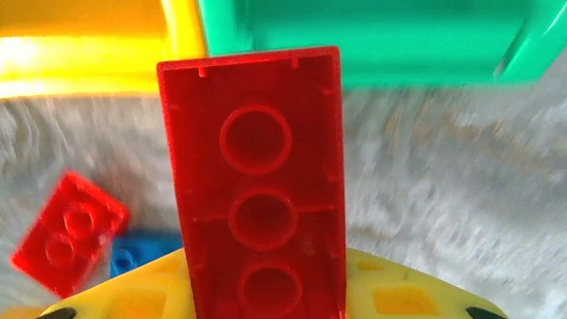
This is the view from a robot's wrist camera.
Is nudging the blue brick at (x=136, y=248) to the left in the camera frame the way to close the gap between it and the gripper? Answer in JSON. -> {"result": "no"}
With x increasing rightward, is the step dx from the yellow bin at (x=67, y=15) to the image centre positive? Answer in JSON. -> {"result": "yes"}
